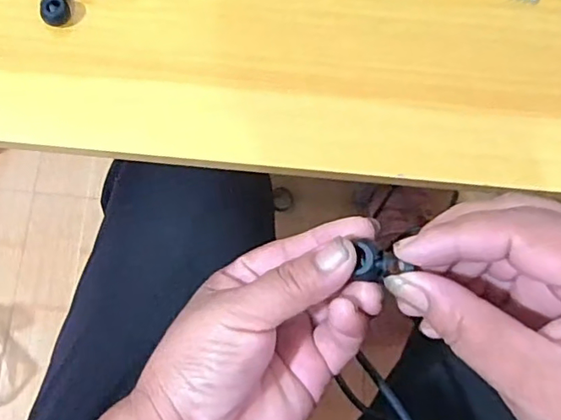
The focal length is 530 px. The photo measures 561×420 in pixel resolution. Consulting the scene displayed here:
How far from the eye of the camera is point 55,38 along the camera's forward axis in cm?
29.7

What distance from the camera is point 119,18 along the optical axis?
31.0 cm

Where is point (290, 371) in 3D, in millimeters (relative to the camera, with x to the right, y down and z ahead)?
(1, 72, 255)

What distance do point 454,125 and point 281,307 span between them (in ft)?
0.568

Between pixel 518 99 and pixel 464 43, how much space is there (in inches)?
1.79

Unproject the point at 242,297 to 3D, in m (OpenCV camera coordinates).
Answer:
(-0.018, 0.036, 0.228)

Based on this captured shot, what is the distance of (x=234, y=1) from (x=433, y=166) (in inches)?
6.06

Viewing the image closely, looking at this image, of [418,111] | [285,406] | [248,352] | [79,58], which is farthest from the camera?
[418,111]

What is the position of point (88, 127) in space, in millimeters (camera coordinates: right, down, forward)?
(-113, -48, 292)

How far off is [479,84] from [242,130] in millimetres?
146

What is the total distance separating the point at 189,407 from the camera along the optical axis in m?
0.222

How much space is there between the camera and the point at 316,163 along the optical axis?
1.020 ft

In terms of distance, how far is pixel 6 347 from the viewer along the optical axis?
2.286ft

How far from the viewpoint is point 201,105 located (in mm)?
310

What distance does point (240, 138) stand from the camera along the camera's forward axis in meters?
0.308

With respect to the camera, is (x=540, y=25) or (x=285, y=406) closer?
(x=285, y=406)

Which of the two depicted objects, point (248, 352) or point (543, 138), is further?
point (543, 138)

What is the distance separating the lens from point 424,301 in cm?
22.2

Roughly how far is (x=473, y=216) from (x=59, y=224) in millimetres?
656

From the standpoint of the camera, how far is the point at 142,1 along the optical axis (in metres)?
0.314

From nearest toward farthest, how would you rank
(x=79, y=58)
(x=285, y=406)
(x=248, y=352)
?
1. (x=248, y=352)
2. (x=285, y=406)
3. (x=79, y=58)

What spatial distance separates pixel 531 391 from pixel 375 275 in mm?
62
